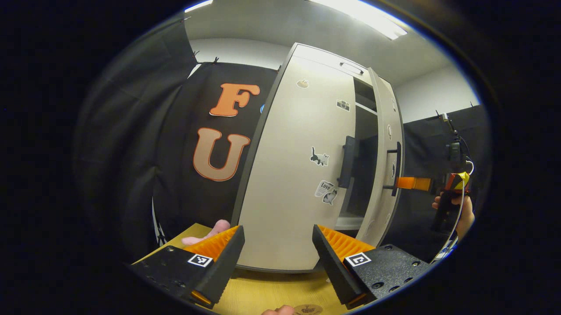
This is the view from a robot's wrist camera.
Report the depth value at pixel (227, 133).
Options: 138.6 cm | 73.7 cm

73.7 cm

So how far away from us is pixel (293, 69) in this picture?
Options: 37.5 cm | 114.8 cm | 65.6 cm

37.5 cm

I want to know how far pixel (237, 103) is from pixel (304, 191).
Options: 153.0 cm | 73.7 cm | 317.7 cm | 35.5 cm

73.7 cm

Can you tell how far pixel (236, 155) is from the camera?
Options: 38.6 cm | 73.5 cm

73.5 cm

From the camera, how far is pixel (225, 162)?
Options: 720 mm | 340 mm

720 mm

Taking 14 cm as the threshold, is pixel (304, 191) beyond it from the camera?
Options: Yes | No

Yes

